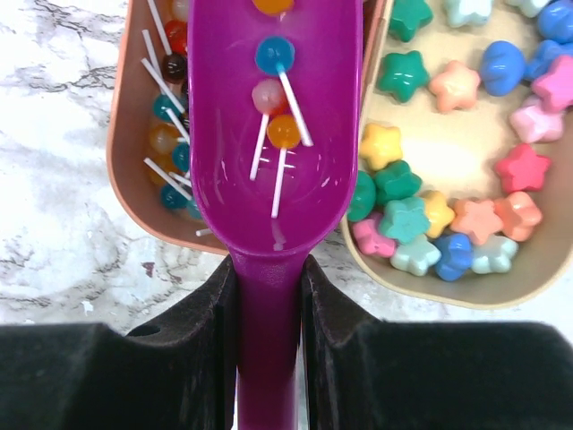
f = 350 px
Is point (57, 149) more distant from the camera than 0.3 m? no
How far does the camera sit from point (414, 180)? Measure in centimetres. approx. 16.7 cm
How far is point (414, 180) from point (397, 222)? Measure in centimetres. approx. 2.3 cm
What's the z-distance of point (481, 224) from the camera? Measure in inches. approx. 6.7 in
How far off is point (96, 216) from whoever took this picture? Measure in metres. approx. 0.198 m
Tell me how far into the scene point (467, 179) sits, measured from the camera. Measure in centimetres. approx. 18.0 cm
